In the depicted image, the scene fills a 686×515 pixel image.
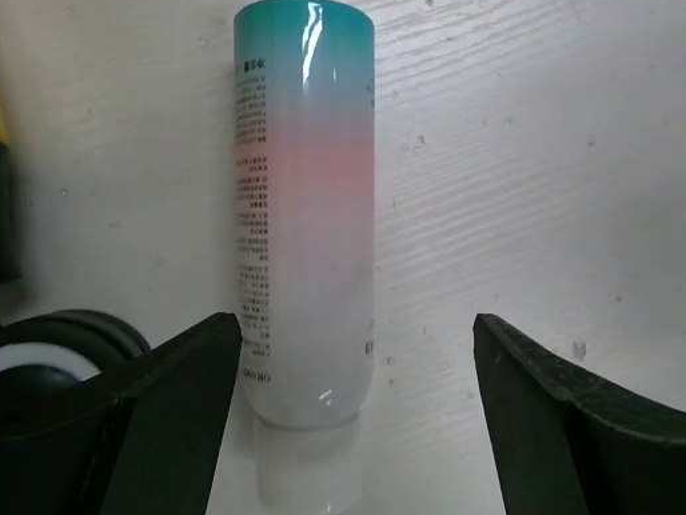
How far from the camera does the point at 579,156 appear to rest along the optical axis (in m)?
0.198

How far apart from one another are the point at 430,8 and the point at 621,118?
85mm

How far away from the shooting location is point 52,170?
0.187 meters

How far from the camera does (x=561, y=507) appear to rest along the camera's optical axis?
7.9 cm

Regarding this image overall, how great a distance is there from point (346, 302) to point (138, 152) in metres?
0.092

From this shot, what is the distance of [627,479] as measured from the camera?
5.8 cm

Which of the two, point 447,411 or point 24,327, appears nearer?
point 24,327

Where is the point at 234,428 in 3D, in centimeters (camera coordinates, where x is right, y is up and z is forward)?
(-4.1, -6.4, 19.7)

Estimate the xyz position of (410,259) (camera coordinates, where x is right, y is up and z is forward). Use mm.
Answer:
(26, -1, 197)

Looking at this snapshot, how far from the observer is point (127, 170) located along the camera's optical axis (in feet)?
0.619

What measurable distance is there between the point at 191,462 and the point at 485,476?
0.442 ft

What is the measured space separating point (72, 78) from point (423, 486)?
19.8cm

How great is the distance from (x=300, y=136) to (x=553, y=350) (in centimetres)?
12.9

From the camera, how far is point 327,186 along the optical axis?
6.33 inches

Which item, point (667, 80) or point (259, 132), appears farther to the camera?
point (667, 80)

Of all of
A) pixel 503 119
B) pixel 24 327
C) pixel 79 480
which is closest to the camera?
pixel 79 480

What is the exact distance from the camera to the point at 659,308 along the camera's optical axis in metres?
0.204

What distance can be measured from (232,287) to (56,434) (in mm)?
125

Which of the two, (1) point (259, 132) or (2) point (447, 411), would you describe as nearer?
(1) point (259, 132)

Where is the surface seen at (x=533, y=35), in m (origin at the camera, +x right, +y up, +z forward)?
(0.072, 0.084, 0.194)

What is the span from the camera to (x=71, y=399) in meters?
0.088

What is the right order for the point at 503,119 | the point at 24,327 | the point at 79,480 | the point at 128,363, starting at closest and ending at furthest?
the point at 79,480
the point at 128,363
the point at 24,327
the point at 503,119

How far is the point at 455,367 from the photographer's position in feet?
0.659
